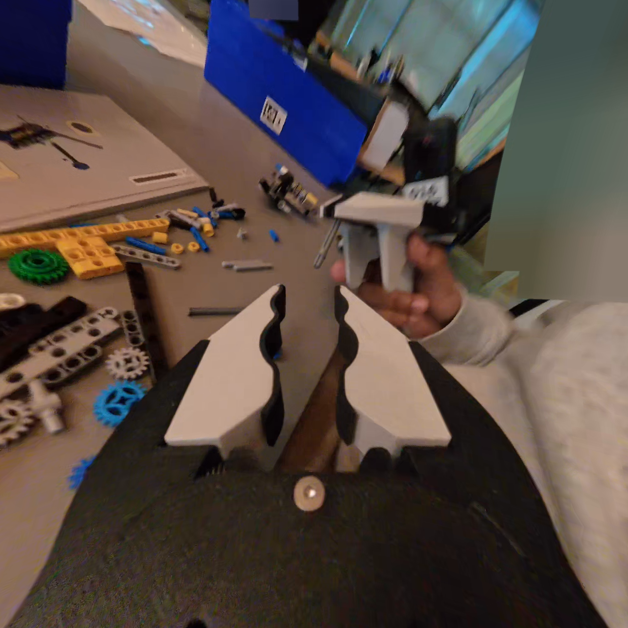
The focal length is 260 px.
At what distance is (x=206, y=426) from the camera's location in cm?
6.6

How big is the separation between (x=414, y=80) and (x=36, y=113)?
6463 millimetres

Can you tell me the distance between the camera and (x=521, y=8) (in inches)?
159.32

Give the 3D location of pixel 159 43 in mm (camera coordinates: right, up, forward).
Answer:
(-238, 418, 406)

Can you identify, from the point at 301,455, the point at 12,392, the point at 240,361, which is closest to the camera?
the point at 240,361

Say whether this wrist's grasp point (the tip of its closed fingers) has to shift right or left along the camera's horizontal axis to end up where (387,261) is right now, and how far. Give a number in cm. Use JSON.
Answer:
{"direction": "right", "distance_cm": 4.8}

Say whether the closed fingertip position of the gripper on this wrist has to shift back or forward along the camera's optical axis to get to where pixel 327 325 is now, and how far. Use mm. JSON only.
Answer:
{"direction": "forward", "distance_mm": 95}

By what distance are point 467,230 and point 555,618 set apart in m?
2.27

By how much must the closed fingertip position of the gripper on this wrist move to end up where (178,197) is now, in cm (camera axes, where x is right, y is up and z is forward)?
(-12.1, 9.0, 8.3)

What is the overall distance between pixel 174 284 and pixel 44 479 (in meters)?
0.12

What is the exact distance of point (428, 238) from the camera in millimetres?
211

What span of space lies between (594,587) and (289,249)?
0.955 ft

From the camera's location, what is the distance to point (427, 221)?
177 mm

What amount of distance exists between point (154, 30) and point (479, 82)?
6.29 metres

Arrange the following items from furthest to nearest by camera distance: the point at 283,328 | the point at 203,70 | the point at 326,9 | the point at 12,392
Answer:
the point at 326,9 > the point at 203,70 > the point at 283,328 > the point at 12,392

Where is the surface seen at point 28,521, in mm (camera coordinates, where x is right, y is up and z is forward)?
(-102, -74, 94)

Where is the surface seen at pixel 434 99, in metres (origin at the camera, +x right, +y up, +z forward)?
(2.180, 3.878, 4.766)

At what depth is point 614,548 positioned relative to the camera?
0.11m

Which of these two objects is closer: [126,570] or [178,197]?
[126,570]

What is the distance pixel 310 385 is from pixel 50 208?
0.20m

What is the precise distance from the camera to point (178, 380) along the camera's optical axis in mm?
79

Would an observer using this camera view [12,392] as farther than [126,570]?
Yes

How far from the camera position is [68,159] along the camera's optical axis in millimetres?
188

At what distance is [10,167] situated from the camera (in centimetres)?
16.1

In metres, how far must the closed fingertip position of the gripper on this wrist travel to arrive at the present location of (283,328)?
0.07

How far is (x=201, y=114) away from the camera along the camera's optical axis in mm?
350

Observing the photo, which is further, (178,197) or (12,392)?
(178,197)
